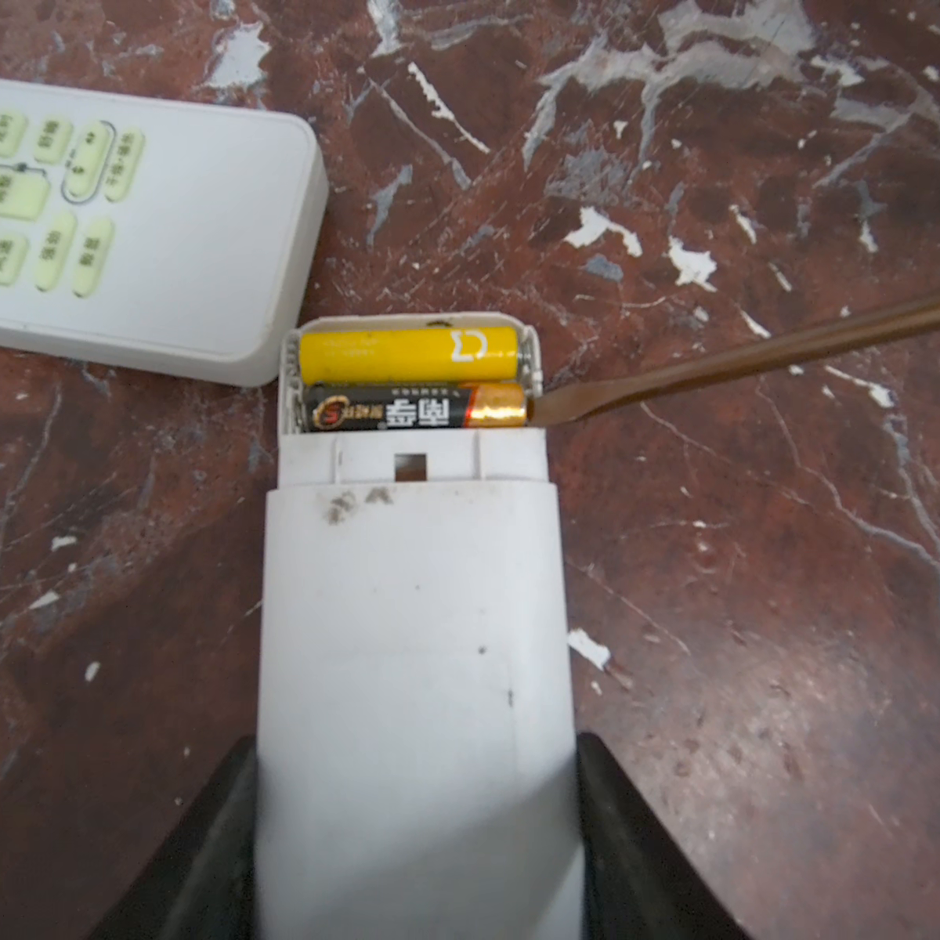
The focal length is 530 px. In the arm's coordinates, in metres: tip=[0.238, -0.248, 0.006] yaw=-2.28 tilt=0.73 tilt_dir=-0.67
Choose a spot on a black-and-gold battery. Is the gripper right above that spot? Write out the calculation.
Black-and-gold battery: pixel (414, 409)
Spot straight below the gripper: (421, 773)
Offset right in the picture ≈ -0.001 m
Offset up in the picture ≈ 0.060 m
Picture right, in the arm's axes = (cos(yaw), sin(yaw)) = (cos(-2.28), sin(-2.28)) = (-0.651, -0.759)
Picture up, in the arm's axes = (-sin(yaw), cos(yaw)) = (0.759, -0.651)
Move = offset right × picture right + offset up × picture up = -0.001 × (-0.651, -0.759) + 0.060 × (0.759, -0.651) = (0.046, -0.038) m
New position = tip + move = (0.238, -0.248) + (0.046, -0.038) = (0.284, -0.286) m
Distance to move = √(0.046² + (-0.038)²) = 0.060 m
Lined up (within 0.02 m)? 0.060 ≥ 0.02, so no
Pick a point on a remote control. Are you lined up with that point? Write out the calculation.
Remote control: pixel (414, 652)
Spot straight below the gripper: (421, 773)
Offset right in the picture ≈ -0.001 m
Offset up in the picture ≈ 0.019 m
Picture right, in the arm's axes = (cos(yaw), sin(yaw)) = (cos(-2.28), sin(-2.28)) = (-0.651, -0.759)
Picture up, in the arm's axes = (-sin(yaw), cos(yaw)) = (0.759, -0.651)
Move = offset right × picture right + offset up × picture up = -0.001 × (-0.651, -0.759) + 0.019 × (0.759, -0.651) = (0.015, -0.012) m
New position = tip + move = (0.238, -0.248) + (0.015, -0.012) = (0.253, -0.260) m
Distance to move = √(0.015² + (-0.012)²) = 0.019 m
Lined up (within 0.02 m)? 0.019 < 0.02, so yes
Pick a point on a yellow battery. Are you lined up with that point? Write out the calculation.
Yellow battery: pixel (481, 350)
Spot straight below the gripper: (421, 773)
Offset right in the picture ≈ 0.012 m
Offset up in the picture ≈ 0.071 m
Picture right, in the arm's axes = (cos(yaw), sin(yaw)) = (cos(-2.28), sin(-2.28)) = (-0.651, -0.759)
Picture up, in the arm's axes = (-sin(yaw), cos(yaw)) = (0.759, -0.651)
Move = offset right × picture right + offset up × picture up = 0.012 × (-0.651, -0.759) + 0.071 × (0.759, -0.651) = (0.046, -0.055) m
New position = tip + move = (0.238, -0.248) + (0.046, -0.055) = (0.284, -0.303) m
Distance to move = √(0.046² + (-0.055)²) = 0.072 m
Lined up (within 0.02 m)? 0.072 ≥ 0.02, so no
